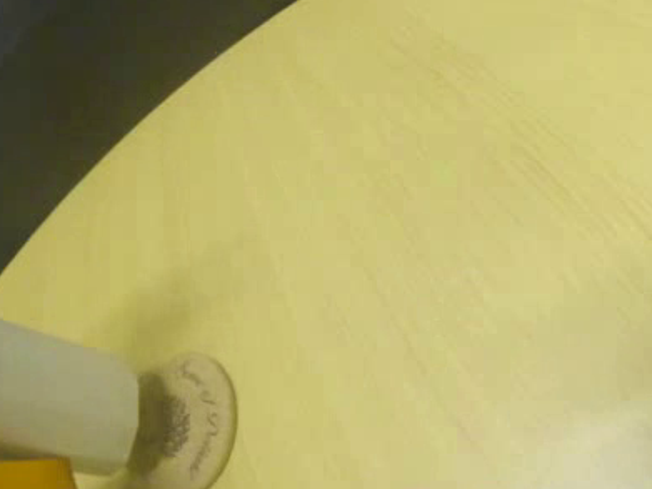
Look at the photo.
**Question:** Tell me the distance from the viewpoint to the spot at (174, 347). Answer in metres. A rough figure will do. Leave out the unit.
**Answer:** 0.34

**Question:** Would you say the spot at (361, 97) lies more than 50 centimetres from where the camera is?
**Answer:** No

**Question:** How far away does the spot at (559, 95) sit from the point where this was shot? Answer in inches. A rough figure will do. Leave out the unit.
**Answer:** 11

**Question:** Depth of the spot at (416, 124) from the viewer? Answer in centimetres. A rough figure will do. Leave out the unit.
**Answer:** 32

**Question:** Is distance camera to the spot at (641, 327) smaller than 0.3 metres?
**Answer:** Yes

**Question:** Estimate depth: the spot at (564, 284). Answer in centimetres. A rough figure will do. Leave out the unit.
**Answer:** 21

